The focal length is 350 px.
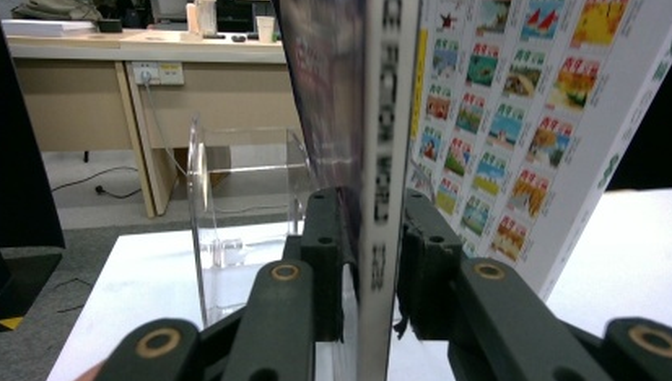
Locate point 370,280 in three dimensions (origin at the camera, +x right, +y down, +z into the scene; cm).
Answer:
(0.7, 1.7, 6.8)

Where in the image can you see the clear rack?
(238, 223)

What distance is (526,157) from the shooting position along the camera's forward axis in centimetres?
23.6

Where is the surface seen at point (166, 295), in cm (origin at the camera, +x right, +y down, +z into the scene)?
(-14.8, 9.2, 30.6)

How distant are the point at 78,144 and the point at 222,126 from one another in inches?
21.80

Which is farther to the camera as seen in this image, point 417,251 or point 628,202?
point 628,202

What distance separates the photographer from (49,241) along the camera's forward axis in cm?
114.2

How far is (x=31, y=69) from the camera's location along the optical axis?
120.3cm

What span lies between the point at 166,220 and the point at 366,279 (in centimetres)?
169.3

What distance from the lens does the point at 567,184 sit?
215mm

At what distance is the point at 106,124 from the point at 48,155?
1.132m

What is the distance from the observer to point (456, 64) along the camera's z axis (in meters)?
0.271

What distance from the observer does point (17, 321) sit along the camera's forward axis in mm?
1034

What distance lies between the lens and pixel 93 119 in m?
1.343

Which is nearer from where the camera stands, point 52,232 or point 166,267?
point 166,267

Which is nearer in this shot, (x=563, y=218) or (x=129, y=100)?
(x=563, y=218)

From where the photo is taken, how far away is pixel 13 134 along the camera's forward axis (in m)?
0.962

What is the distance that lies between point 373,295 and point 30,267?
1602mm
